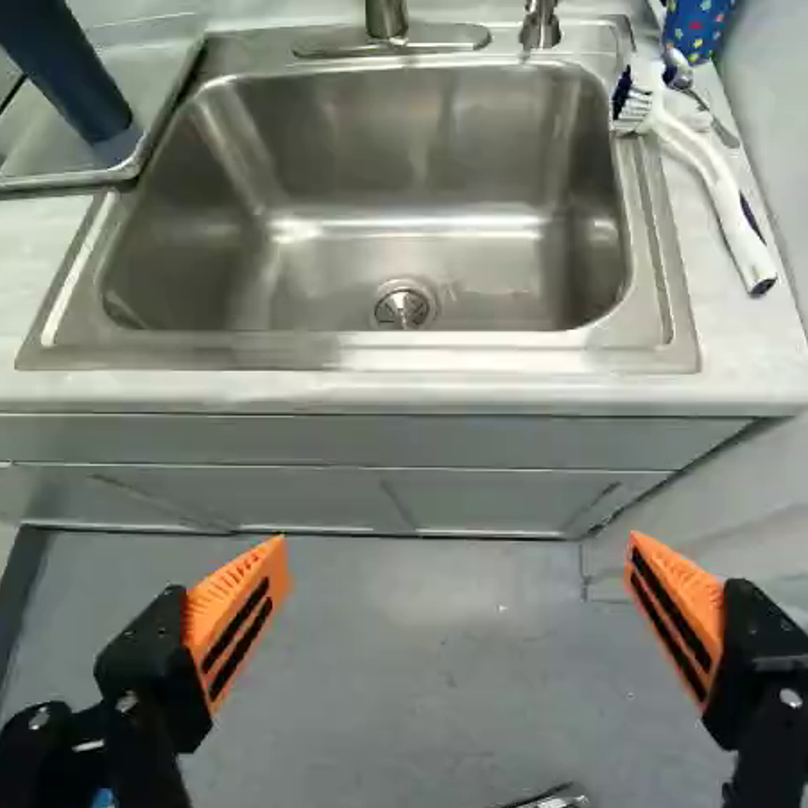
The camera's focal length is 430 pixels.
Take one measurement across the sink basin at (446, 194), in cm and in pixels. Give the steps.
Real size ≈ 60.4 cm
Edges: (105, 193), (661, 196)
Size in pixels = sqrt((661 - 105)^2 + (196 - 193)^2) = 556 px
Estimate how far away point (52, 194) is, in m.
0.48
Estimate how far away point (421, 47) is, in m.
0.53
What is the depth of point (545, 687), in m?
1.04
